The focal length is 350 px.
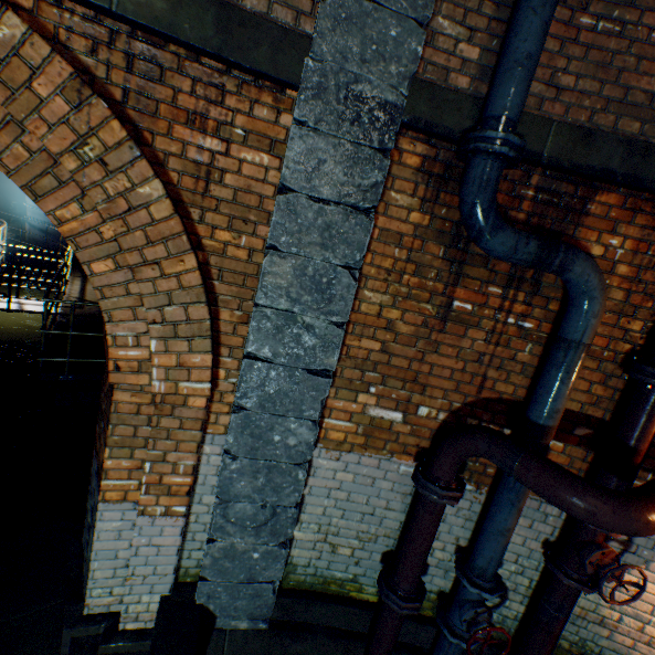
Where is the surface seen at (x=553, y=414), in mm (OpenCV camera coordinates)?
(1599, 615, 2528)

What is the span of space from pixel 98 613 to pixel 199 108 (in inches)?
157

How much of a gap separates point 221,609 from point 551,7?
476 centimetres

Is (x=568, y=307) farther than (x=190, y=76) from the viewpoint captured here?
Yes

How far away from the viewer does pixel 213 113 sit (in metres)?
2.20

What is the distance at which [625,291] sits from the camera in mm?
2657

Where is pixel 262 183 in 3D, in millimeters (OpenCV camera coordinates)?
(-444, -975, 2377)

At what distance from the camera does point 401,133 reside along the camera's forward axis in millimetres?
2449

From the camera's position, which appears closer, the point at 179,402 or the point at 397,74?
the point at 397,74

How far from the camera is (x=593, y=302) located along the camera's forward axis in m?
2.36

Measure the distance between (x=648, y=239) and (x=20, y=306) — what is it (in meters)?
11.0

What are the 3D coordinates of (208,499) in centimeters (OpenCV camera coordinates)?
(-98, 141, 292)

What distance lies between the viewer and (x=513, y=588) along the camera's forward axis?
3.21 meters

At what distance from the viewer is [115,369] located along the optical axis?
2464mm

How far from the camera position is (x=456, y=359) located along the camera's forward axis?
2.86 meters

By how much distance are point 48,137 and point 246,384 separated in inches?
72.0

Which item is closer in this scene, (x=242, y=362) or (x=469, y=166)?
(x=469, y=166)

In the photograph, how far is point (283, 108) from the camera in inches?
90.0

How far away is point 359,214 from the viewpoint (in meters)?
2.36

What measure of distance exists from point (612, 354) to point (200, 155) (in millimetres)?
3316

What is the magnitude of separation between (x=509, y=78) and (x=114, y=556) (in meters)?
4.39
